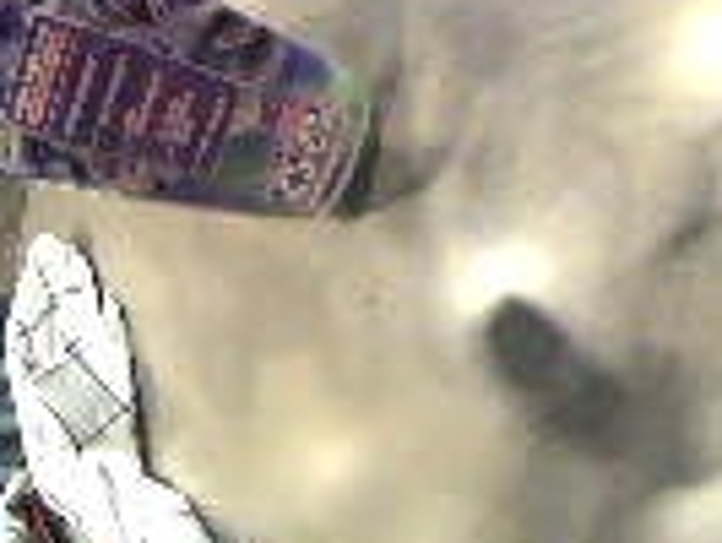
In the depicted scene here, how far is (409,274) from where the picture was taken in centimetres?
15.0

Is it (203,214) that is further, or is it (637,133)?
(203,214)

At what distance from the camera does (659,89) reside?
93mm

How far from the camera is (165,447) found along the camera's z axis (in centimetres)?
28.8

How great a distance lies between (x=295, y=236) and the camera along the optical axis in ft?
0.621

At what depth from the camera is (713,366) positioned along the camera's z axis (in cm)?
8.6

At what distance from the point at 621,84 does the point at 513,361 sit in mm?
96

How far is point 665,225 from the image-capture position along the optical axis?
95 mm

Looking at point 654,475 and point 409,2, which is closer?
point 654,475

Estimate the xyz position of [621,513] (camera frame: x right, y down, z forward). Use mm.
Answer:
(76, 80, 103)

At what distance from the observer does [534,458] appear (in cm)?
12.1

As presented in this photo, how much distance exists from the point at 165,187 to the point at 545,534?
158 millimetres

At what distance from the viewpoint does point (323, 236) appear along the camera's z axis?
0.586 ft

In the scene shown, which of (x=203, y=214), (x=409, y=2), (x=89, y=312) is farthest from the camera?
(x=89, y=312)

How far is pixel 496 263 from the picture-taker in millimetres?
129

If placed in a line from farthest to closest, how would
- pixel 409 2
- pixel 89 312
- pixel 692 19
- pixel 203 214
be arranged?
pixel 89 312
pixel 203 214
pixel 409 2
pixel 692 19

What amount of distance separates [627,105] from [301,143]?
0.102m

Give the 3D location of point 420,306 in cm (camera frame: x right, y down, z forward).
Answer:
(2.1, 1.3, 14.8)

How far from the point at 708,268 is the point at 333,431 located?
0.511ft

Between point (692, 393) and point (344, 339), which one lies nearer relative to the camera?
point (692, 393)

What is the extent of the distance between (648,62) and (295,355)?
18.2 cm

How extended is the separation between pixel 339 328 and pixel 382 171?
0.067m

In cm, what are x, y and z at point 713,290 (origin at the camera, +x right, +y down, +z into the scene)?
(9.5, 0.9, 8.6)
